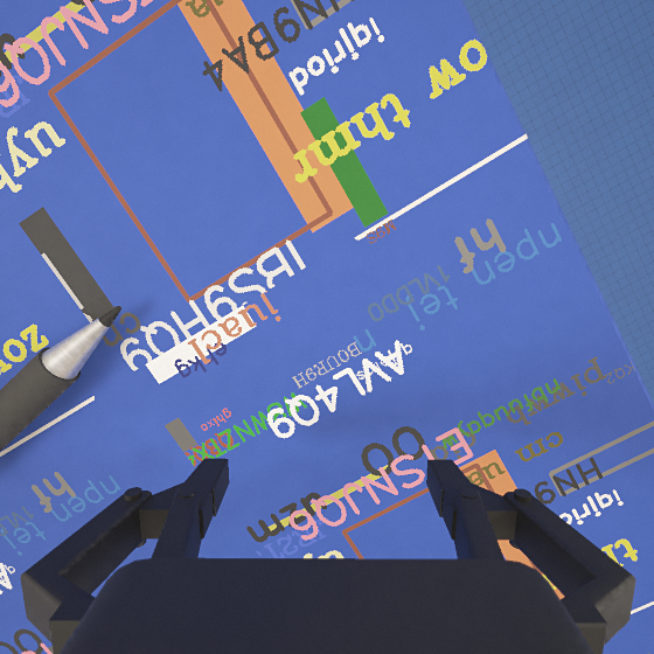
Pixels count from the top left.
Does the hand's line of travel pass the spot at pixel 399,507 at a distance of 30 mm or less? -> no
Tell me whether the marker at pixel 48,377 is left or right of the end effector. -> left
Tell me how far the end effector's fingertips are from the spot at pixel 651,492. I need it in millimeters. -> about 135 mm
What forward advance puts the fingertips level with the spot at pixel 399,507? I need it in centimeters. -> about 3 cm
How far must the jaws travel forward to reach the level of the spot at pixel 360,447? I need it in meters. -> about 0.03 m
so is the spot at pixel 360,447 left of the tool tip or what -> no
